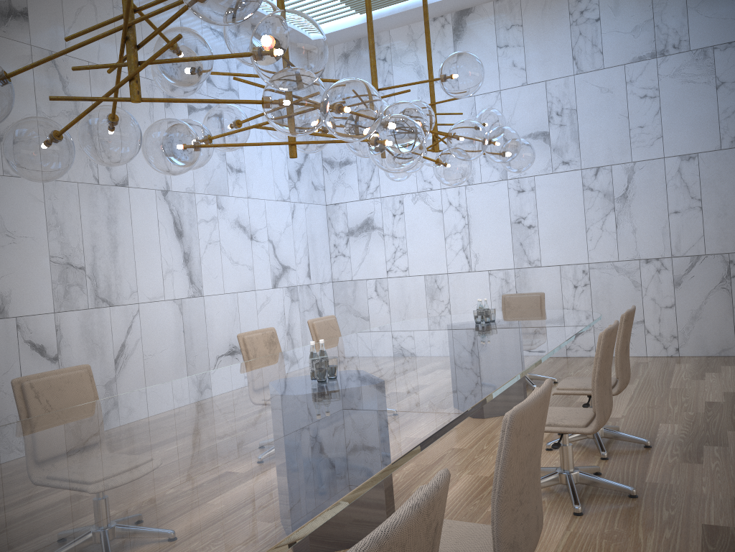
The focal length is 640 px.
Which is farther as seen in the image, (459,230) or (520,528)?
(459,230)

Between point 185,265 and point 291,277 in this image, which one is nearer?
point 185,265

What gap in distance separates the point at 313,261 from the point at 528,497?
804cm

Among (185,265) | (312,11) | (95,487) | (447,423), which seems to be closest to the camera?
(95,487)

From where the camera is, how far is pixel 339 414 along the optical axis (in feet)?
8.64

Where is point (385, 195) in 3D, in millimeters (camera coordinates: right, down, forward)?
(282, -1246, 9823)

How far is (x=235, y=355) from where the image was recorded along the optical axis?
8147mm

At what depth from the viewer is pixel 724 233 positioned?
7700 millimetres

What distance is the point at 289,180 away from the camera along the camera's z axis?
9.48 meters

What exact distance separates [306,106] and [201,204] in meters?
5.50

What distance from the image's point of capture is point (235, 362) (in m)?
8.15

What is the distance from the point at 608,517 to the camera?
11.1 feet

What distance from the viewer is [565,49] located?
8.47m

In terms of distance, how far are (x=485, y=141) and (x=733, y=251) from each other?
16.3 ft

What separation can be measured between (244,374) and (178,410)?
935mm

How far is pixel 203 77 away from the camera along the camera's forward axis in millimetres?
3100

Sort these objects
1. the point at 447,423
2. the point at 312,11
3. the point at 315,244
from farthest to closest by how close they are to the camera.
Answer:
the point at 315,244 > the point at 312,11 > the point at 447,423

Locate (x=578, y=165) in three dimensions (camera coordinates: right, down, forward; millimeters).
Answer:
(2809, -1464, 8457)

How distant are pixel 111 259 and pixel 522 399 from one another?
4.32 metres

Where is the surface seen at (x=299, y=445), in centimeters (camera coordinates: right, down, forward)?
(-24, 59, 221)

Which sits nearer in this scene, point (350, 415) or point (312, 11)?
point (350, 415)

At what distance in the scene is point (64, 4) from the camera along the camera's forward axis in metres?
6.28

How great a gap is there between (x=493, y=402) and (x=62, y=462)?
4.15m
